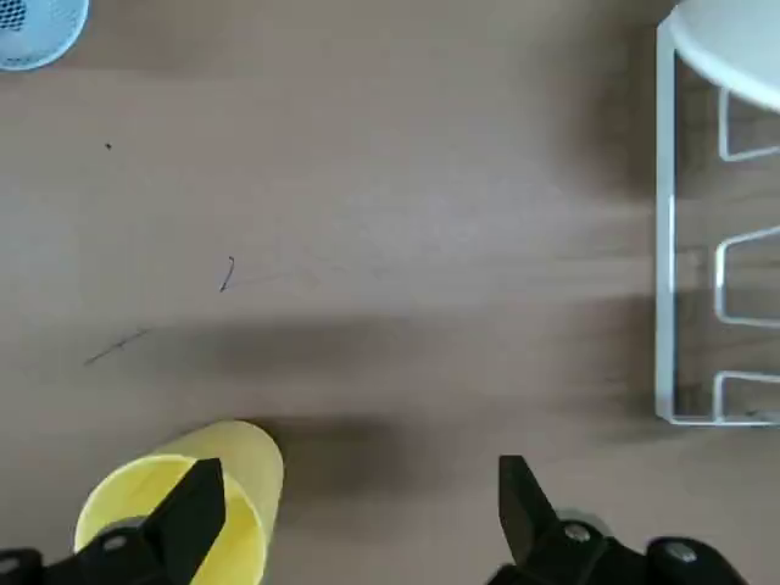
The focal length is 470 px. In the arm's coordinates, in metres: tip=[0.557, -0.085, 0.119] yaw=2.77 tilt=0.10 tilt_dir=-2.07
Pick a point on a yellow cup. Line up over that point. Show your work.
Yellow cup: pixel (131, 492)
Spot straight below the gripper: (374, 388)
Gap right in the image ≈ -0.109 m
Gap up in the image ≈ -0.035 m
Image right, in the arm's axes = (cos(yaw), sin(yaw)) = (cos(2.77), sin(2.77)) = (-0.932, 0.363)
Image up, in the arm's axes = (-sin(yaw), cos(yaw)) = (-0.363, -0.932)
Move = gap right * image right + gap up * image up = -0.109 * (-0.932, 0.363) + (-0.035) * (-0.363, -0.932) = (0.114, -0.007) m
Target = tip + move = (0.557, -0.085) + (0.114, -0.007) = (0.671, -0.092) m
Length of the move = sqrt(0.114^2 + (-0.007)^2) = 0.114 m
Lined up before moving (within 0.02 m)? 0.114 >= 0.02, so no
